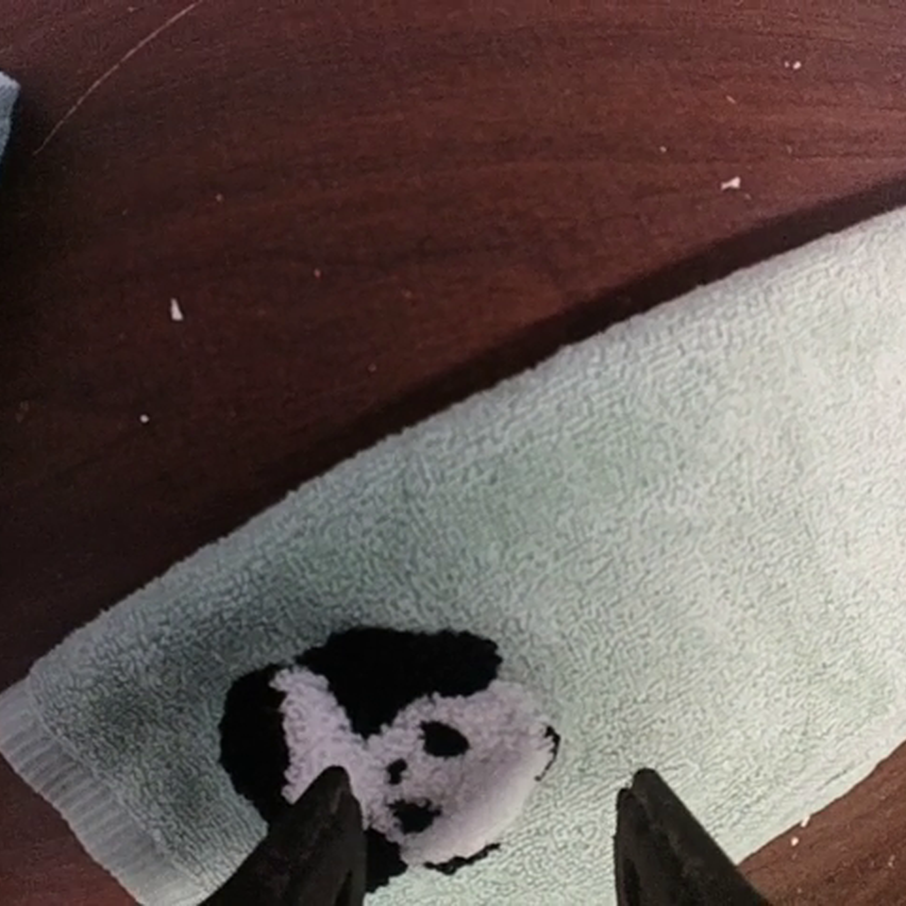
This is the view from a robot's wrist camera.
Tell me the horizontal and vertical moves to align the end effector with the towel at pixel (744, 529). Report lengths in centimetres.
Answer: right: 5.3; up: 2.4
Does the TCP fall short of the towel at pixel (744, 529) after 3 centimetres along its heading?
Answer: Yes
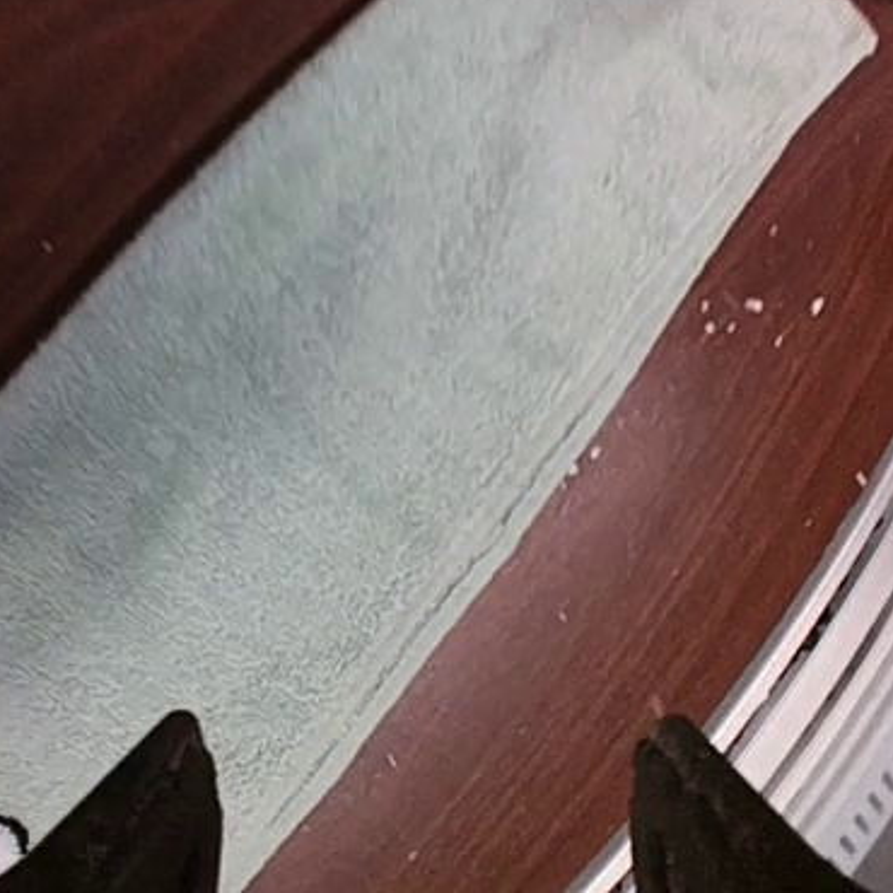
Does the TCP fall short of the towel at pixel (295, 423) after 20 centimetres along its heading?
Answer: No
